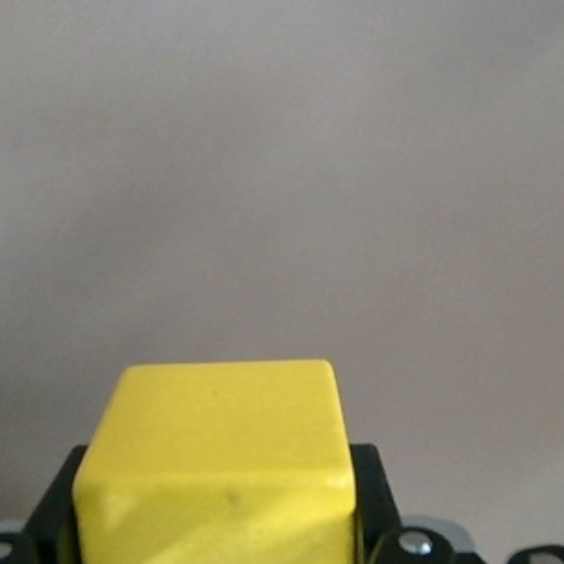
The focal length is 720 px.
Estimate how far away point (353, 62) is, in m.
0.368
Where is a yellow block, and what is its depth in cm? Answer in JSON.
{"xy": [216, 475], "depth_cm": 12.4}
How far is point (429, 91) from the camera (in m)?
0.378
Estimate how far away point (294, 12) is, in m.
0.356
